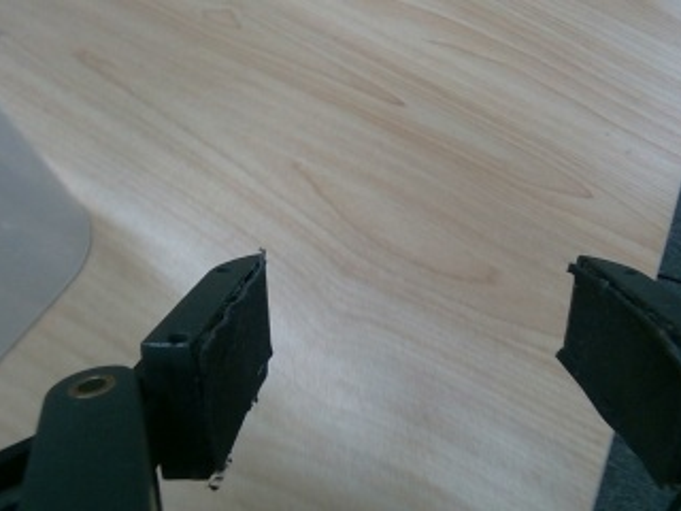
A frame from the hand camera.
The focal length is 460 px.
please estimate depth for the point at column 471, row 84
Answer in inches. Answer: 9.1 in
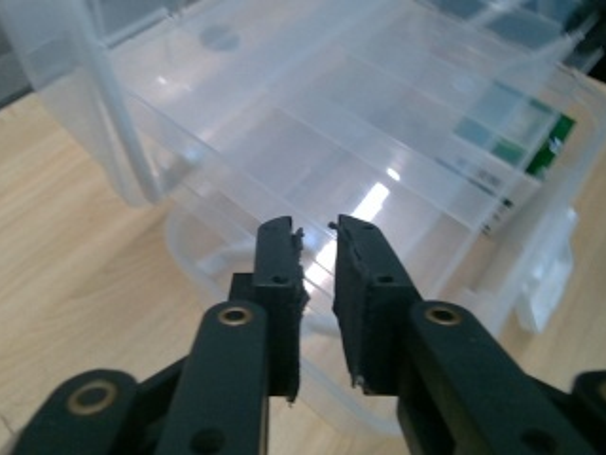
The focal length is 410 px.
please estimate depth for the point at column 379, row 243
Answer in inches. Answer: 3.7 in
